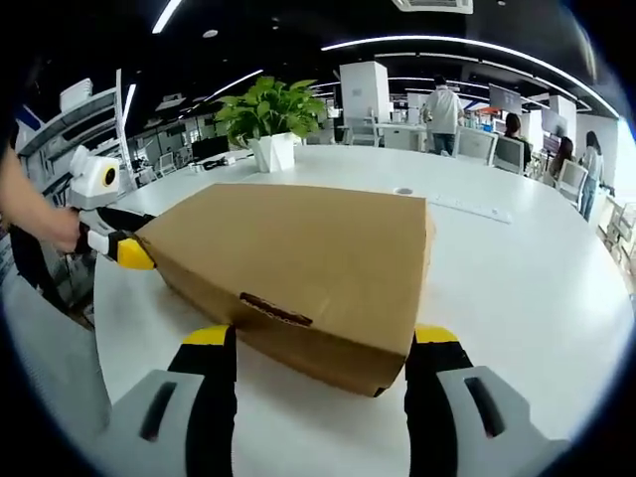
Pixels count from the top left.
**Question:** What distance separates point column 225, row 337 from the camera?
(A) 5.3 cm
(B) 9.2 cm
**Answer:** B

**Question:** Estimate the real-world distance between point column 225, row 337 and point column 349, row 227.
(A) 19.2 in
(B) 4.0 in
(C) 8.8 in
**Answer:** B

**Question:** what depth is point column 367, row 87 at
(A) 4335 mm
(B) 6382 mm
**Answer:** A

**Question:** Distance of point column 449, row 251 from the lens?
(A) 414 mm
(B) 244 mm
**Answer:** B

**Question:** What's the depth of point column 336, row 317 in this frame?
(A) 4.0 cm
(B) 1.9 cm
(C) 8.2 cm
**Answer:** C

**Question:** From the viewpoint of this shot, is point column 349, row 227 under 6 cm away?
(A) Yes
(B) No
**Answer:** B

